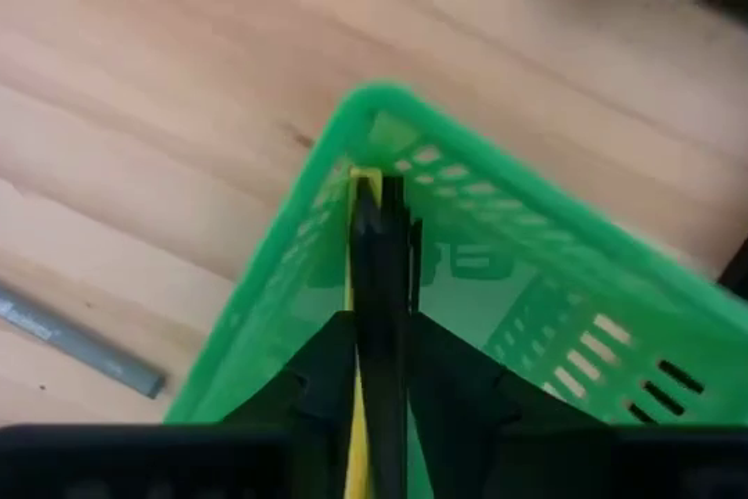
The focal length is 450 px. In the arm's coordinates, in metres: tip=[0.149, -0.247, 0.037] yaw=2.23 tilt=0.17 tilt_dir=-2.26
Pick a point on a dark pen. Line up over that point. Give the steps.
Dark pen: at (377, 264)
Spot straight below the gripper: (383, 329)
Offset right in the picture ≈ -0.001 m
Offset up in the picture ≈ 0.016 m
Picture right, in the arm's axes = (cos(yaw), sin(yaw)) = (cos(2.23), sin(2.23)) = (-0.612, 0.790)
Picture up, in the arm's axes = (-sin(yaw), cos(yaw)) = (-0.790, -0.612)
Move = offset right × picture right + offset up × picture up = -0.001 × (-0.612, 0.790) + 0.016 × (-0.790, -0.612) = (-0.012, -0.011) m
Goal = tip + move = (0.149, -0.247) + (-0.012, -0.011) = (0.137, -0.258) m
Length of the move = √((-0.012)² + (-0.011)²) = 0.016 m
Lined up before the move (within 0.02 m)? 0.016 < 0.02, so yes
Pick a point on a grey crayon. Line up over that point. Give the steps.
Grey crayon: at (38, 329)
Spot straight below the gripper: (383, 329)
Offset right in the picture ≈ -0.114 m
Offset up in the picture ≈ -0.015 m
Picture right, in the arm's axes = (cos(yaw), sin(yaw)) = (cos(2.23), sin(2.23)) = (-0.612, 0.790)
Picture up, in the arm's axes = (-sin(yaw), cos(yaw)) = (-0.790, -0.612)
Move = offset right × picture right + offset up × picture up = -0.114 × (-0.612, 0.790) + (-0.015) × (-0.790, -0.612) = (0.082, -0.081) m
Goal = tip + move = (0.149, -0.247) + (0.082, -0.081) = (0.231, -0.328) m
Length of the move = √(0.082² + (-0.081)²) = 0.115 m
Lined up before the move (within 0.02 m)? 0.115 ≥ 0.02, so no
